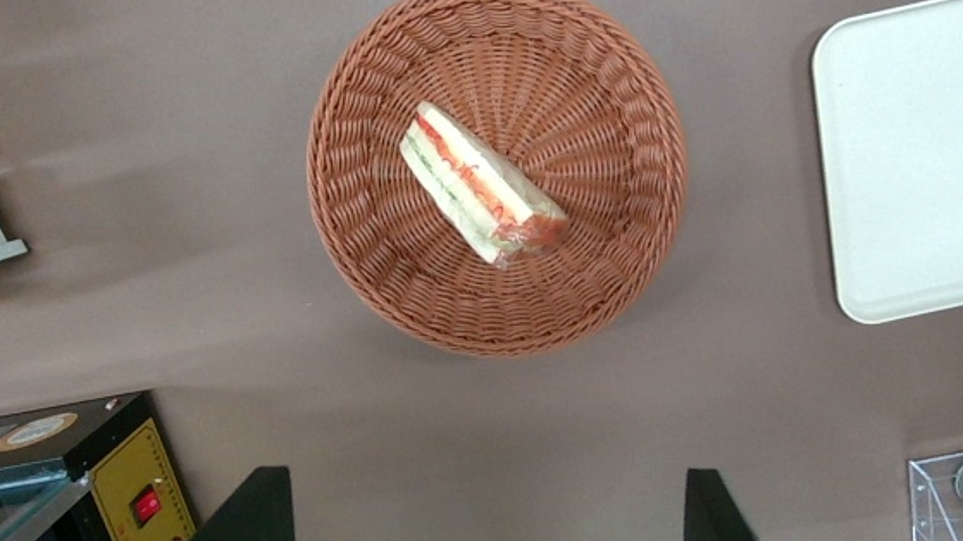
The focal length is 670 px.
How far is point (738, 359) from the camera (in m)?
0.616
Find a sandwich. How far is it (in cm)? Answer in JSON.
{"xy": [478, 186], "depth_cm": 47.0}
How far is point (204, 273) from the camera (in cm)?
58.9
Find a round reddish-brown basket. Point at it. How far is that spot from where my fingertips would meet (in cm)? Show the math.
Where the fingertips would meet: pixel (494, 478), depth ~ 16.3 cm
Round reddish-brown basket: pixel (357, 236), depth ~ 54.5 cm
Forward = object depth - fingertip depth = 54.5 - 16.3 = 38.2 cm
Right of the fingertips ~ -14.0 cm
Down from the fingertips ~ -7.5 cm
Total distance = sqrt(forward**2 + right**2 + down**2) = sqrt(38.2**2 + (-14.0)**2 + (-7.5)**2) = 41.4 cm
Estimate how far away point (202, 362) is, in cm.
61.1
